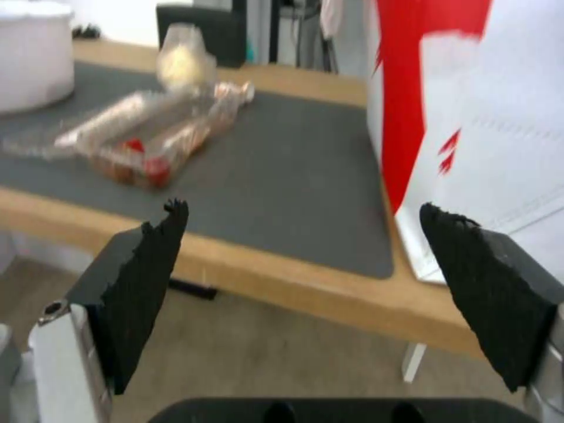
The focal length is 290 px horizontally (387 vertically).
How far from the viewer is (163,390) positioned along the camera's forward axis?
37.02 inches

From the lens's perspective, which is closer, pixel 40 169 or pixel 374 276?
pixel 374 276

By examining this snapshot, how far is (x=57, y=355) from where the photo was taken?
6.2 centimetres

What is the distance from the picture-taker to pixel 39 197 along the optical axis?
27.0 cm

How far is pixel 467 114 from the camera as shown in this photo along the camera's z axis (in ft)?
0.62

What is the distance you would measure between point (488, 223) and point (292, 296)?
0.498ft

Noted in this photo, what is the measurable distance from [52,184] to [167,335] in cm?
91.1

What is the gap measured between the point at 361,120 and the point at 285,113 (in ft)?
0.45

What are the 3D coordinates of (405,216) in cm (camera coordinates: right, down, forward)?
(10.4, 0.2, 24.3)

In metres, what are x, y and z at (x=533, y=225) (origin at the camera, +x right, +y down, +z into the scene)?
(0.176, 0.007, 0.200)

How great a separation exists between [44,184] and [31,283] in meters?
1.29

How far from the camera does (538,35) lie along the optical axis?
0.16 meters

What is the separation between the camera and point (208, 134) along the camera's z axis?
375 mm

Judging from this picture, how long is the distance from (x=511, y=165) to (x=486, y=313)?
0.14 metres

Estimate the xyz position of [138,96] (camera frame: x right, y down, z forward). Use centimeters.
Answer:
(-21.4, -12.9, 42.3)

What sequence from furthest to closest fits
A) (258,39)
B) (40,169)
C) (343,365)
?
1. (258,39)
2. (343,365)
3. (40,169)

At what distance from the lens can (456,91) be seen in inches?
7.35

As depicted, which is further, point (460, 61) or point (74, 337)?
point (460, 61)

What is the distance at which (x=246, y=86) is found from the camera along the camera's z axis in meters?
0.49

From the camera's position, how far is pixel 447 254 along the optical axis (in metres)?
0.11

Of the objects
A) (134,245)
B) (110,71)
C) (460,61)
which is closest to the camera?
(134,245)

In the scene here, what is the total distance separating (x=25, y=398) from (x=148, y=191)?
0.25 m

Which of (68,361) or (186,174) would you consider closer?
(68,361)
